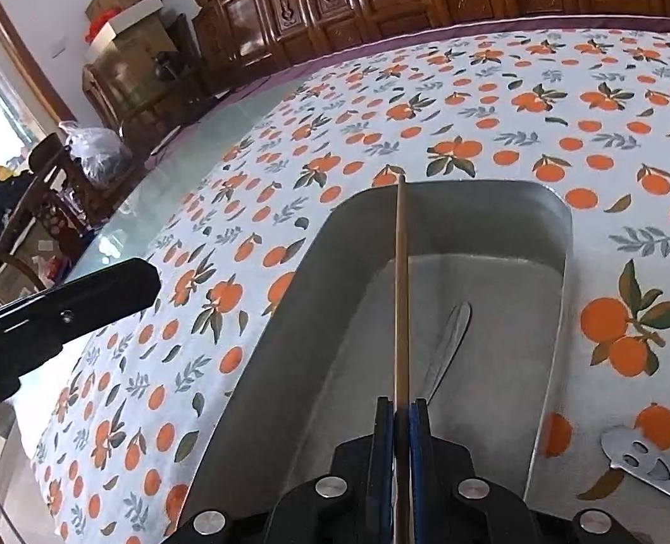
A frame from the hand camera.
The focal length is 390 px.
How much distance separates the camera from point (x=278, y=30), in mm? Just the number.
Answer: 1413
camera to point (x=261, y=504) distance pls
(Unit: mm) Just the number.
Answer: 160
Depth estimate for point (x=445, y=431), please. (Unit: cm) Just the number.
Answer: 15.6
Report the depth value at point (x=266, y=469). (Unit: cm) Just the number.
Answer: 16.5
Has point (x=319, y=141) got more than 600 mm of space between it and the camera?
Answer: no
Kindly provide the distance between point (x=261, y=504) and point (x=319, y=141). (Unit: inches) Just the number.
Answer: 14.8
